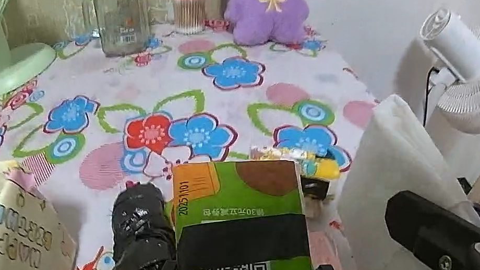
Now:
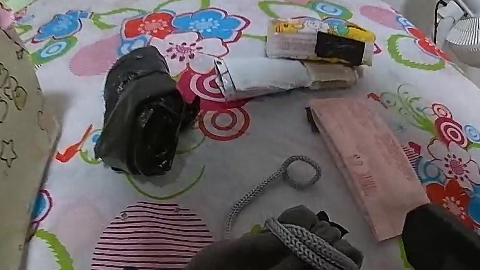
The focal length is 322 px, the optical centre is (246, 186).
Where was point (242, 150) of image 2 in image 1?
out of view
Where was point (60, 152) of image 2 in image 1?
[79, 268]
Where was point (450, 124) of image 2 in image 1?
hidden
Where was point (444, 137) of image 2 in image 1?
hidden
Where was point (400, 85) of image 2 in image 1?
hidden
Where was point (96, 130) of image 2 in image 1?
[106, 252]
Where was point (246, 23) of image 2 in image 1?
[233, 136]
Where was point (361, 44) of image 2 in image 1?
[326, 183]
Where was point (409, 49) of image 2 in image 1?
hidden
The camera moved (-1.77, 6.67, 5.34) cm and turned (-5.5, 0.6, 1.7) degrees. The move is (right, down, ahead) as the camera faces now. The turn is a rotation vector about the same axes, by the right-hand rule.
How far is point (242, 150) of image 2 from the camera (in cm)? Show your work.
In image 1: out of view, so can't triangulate
Depth by eye ~ 17.2 cm
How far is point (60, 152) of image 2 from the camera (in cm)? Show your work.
In image 1: (79, 268)
Lens distortion: too large to triangulate
Depth by eye ~ 17.0 cm
